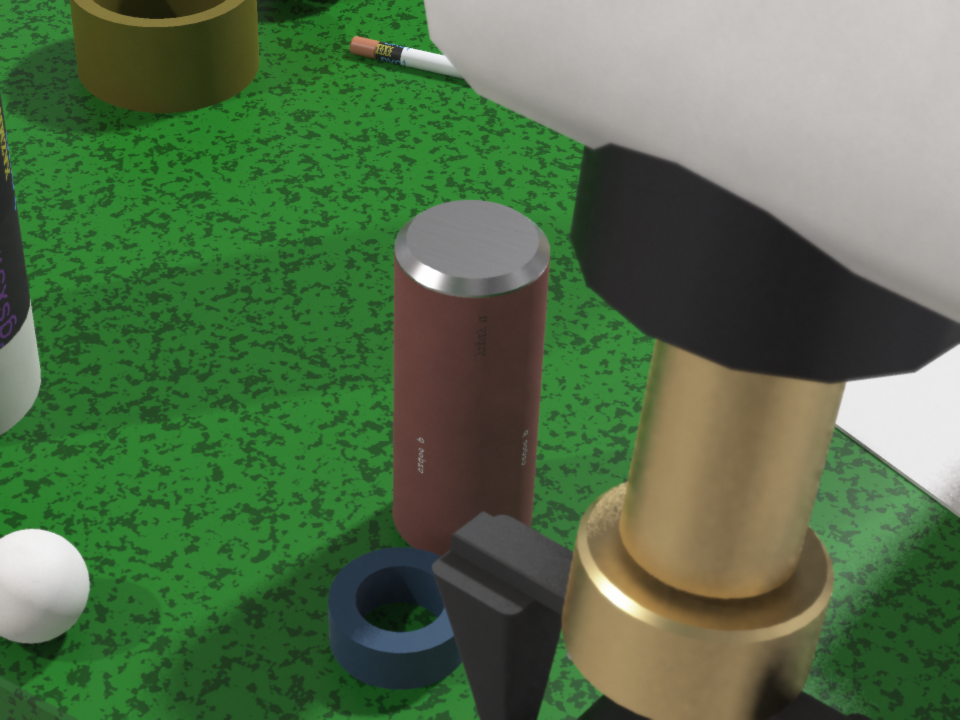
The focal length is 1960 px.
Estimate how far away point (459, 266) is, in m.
0.652
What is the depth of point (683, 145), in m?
0.342
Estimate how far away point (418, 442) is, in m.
0.697
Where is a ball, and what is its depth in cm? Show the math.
Location: (40, 586)
Endpoints: (44, 531), (44, 641)
Size in pixels = 641 − 531 = 110 px
Physical size ≈ 3.8 cm
Distance from the camera = focal length × physical size / size in pixels = 1960 × 3.8 / 110 = 67.7 cm
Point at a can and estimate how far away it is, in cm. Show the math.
Location: (466, 368)
Endpoints: (393, 377), (541, 379)
Size in pixels = √((541 − 393)² + (379 − 377)²) = 148 px
Physical size ≈ 5.2 cm
Distance from the camera = focal length × physical size / size in pixels = 1960 × 5.2 / 148 = 68.9 cm
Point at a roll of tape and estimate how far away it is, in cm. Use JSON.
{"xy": [387, 648], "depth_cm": 67.4}
